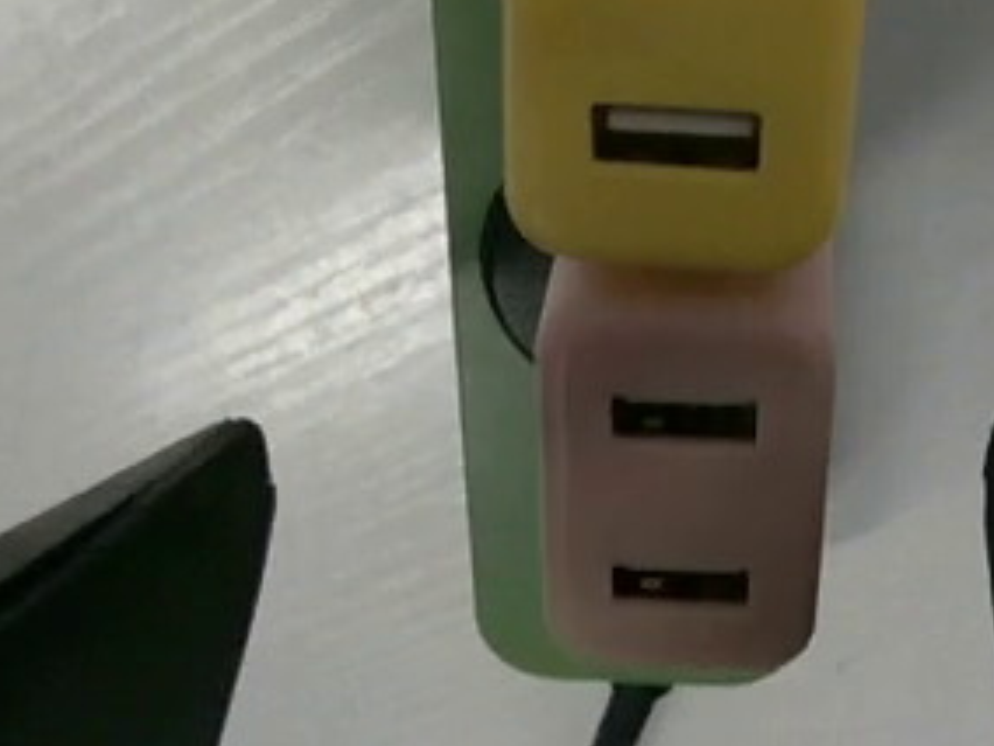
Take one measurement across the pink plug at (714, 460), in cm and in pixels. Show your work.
Real size ≈ 2.4 cm
Endpoints: (544, 460), (827, 460)
Size in the image = 827 − 544 = 283 px
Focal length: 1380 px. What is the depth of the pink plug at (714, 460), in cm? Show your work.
Depth = focal length × real size ÷ size in the image = 1380 × 2.4 ÷ 283 = 11.7 cm
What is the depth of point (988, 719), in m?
0.23
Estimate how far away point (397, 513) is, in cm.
21.5
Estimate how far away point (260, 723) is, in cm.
23.7
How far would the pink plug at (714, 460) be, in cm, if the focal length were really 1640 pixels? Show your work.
Depth = focal length × real size ÷ size in the image = 1640 × 2.4 ÷ 283 = 13.9 cm
